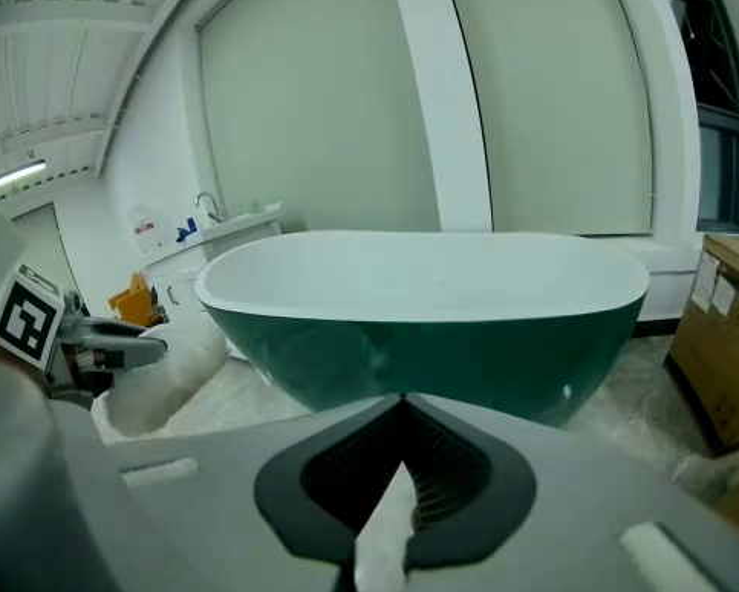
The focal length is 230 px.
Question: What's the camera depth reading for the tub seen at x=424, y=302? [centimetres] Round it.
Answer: Approx. 91 cm.

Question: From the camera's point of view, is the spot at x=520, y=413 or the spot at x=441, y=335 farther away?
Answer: The spot at x=520, y=413.

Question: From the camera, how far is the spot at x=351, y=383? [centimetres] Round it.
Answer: Approx. 45 cm.

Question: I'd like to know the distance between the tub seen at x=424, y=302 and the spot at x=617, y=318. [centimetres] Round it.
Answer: Approx. 69 cm.

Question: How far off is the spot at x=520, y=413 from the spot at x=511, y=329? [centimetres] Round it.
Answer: Approx. 25 cm.

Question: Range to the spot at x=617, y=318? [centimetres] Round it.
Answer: Approx. 25 cm.

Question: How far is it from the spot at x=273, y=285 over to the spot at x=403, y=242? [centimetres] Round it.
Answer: Approx. 53 cm.

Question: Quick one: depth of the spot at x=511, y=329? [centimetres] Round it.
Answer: Approx. 30 cm.

